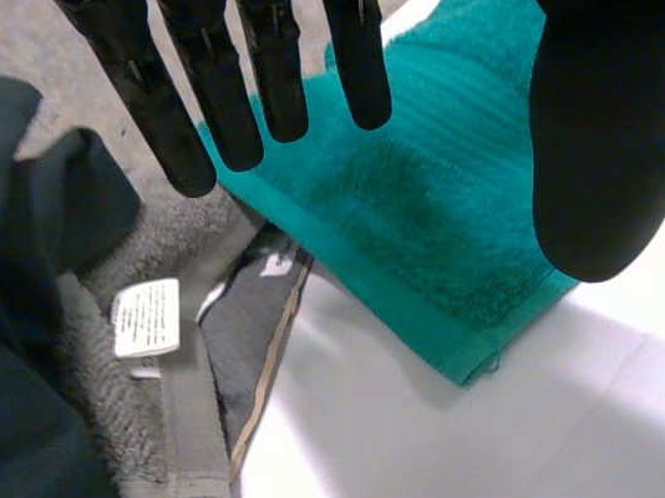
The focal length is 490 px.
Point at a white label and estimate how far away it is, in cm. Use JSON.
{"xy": [147, 319], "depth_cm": 19.3}
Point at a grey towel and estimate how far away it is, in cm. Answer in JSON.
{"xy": [191, 437], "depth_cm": 16.9}
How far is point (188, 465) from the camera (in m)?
0.161
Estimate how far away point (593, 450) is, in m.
0.110
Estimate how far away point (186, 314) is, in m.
0.230
